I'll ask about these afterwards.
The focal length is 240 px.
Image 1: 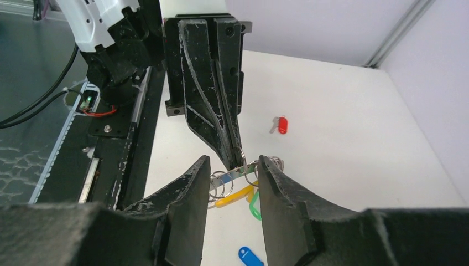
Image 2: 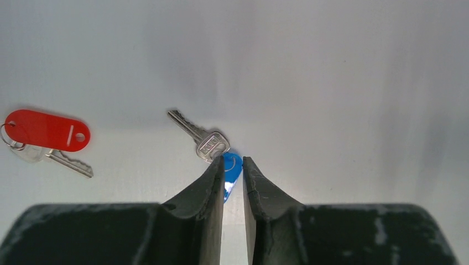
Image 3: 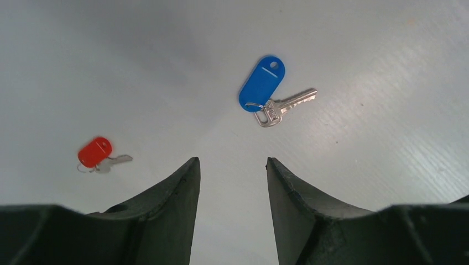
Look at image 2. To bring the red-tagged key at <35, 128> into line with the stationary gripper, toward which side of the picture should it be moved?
Right.

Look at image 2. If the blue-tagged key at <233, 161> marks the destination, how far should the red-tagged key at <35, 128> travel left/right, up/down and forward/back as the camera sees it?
Right by 12.9 cm, down by 2.5 cm and forward by 3.3 cm.

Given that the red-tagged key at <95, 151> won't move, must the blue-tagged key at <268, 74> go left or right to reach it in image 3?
Left.

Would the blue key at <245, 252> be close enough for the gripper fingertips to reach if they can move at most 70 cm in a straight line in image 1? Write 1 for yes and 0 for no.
1

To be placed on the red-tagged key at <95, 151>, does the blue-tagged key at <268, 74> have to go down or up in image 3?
Down.

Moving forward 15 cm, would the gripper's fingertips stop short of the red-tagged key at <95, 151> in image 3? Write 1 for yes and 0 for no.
0

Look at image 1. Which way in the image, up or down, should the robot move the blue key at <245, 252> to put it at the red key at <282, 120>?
Up.

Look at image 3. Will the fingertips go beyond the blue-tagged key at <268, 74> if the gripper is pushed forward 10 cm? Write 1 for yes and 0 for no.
1

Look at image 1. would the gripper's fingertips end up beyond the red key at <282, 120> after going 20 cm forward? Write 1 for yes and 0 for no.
0

